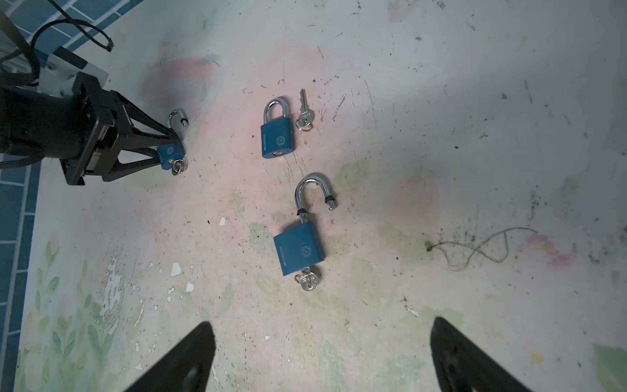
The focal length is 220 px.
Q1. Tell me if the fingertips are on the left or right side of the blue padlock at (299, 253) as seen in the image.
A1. Right.

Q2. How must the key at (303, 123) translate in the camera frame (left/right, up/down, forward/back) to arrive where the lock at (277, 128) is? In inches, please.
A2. Left by 1 inch / down by 0 inches / back by 0 inches.

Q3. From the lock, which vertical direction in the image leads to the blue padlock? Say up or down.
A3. Down.

